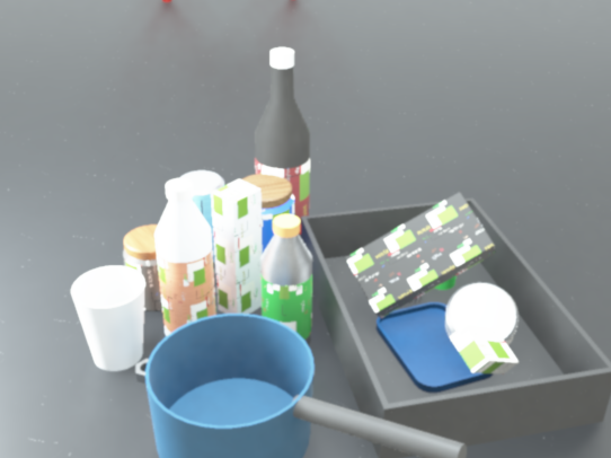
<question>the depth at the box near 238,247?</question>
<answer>The distance between the lens and the box near 238,247 is 94 cm.</answer>
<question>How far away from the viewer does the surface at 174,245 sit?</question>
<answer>The photo places the surface at 174,245 at a depth of 87 cm.</answer>
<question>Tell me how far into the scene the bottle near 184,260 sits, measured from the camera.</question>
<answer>The bottle near 184,260 is at a depth of 88 cm.</answer>
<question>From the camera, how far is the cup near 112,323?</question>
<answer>The distance from the camera to the cup near 112,323 is 86 cm.</answer>
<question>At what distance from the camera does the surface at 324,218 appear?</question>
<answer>The estimated depth of the surface at 324,218 from the camera is 108 cm.</answer>
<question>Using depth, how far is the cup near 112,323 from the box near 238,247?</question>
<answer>From the cup near 112,323 to the box near 238,247 it is 17 cm.</answer>
